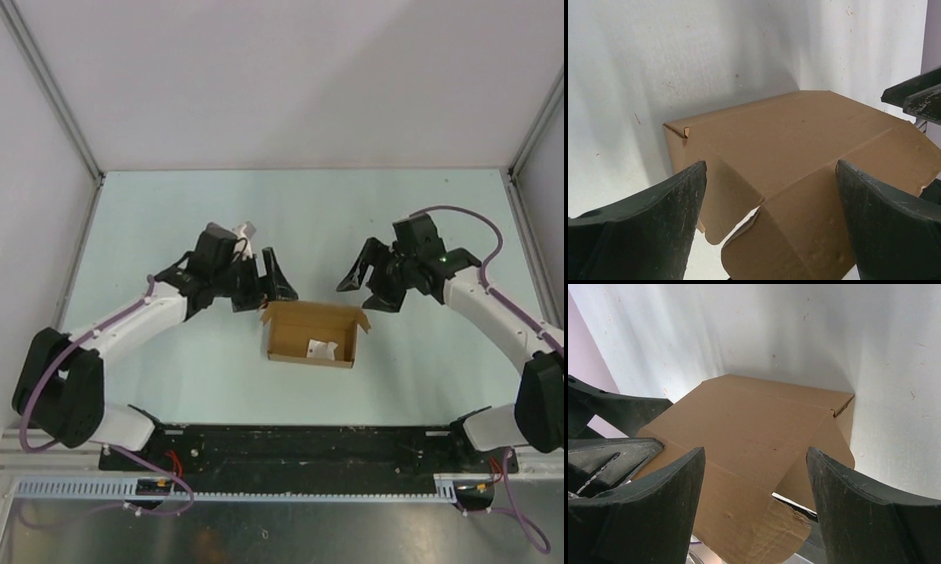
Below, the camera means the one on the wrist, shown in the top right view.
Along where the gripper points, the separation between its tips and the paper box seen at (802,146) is 20 mm.
